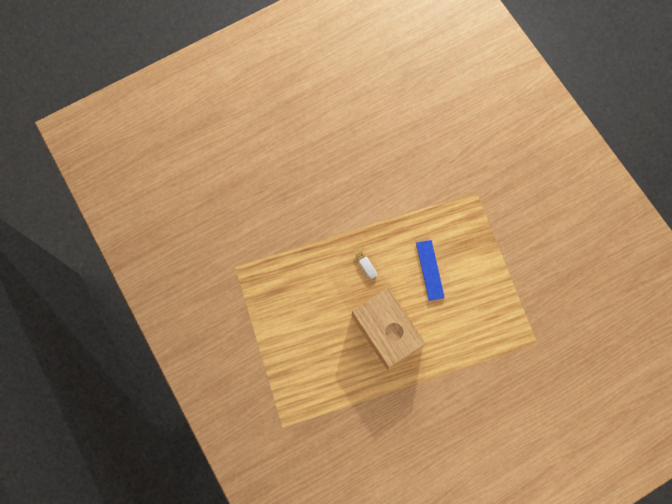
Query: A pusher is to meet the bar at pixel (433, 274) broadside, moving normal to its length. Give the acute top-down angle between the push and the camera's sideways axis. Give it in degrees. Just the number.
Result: 10
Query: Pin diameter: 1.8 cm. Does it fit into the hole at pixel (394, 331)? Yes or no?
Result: yes
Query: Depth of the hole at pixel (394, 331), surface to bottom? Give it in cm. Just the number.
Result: 0.7
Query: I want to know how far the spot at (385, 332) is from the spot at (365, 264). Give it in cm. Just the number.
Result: 11.9
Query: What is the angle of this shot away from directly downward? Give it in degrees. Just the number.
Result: 16
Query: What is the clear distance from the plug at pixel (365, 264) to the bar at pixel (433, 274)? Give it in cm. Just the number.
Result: 7.1
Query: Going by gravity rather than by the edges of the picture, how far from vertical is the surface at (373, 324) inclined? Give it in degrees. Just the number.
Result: 90
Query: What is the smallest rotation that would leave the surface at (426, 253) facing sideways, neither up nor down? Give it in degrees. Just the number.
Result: 90
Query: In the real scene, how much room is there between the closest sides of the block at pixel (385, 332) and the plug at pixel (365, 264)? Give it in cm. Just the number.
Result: 3.1
